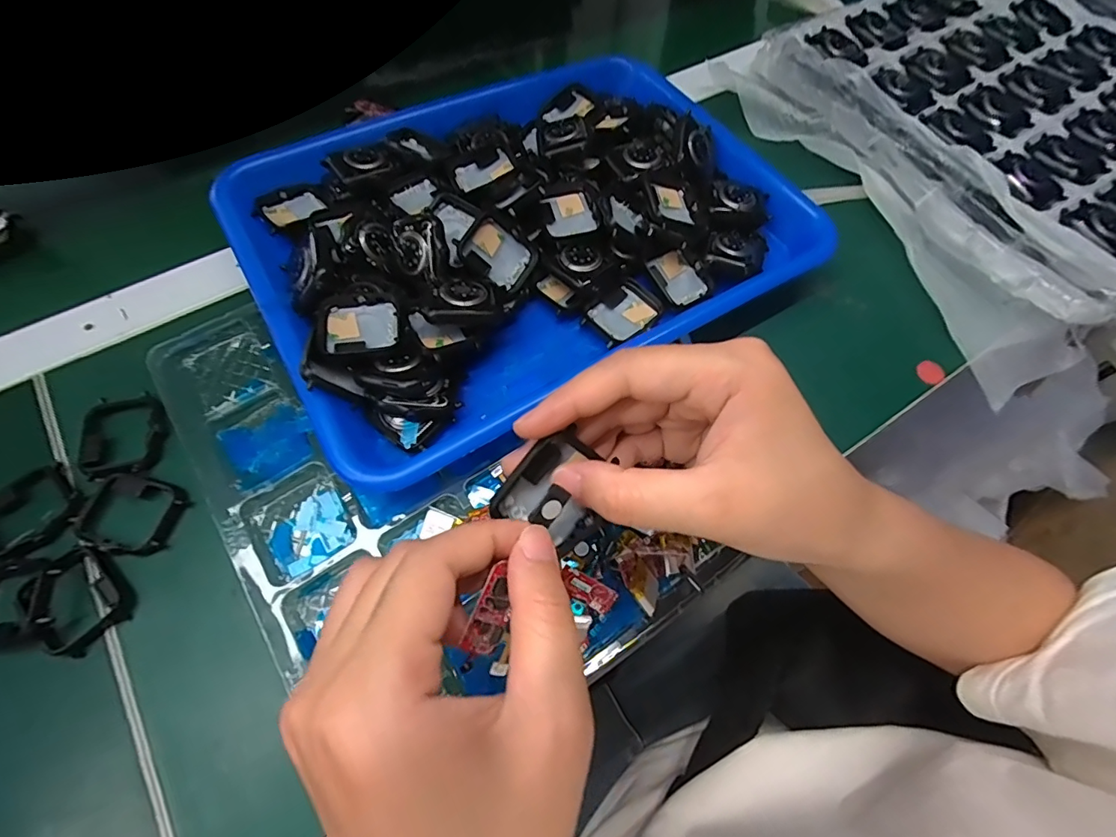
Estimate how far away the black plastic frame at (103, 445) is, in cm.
26.9
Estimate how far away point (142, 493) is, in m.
0.248
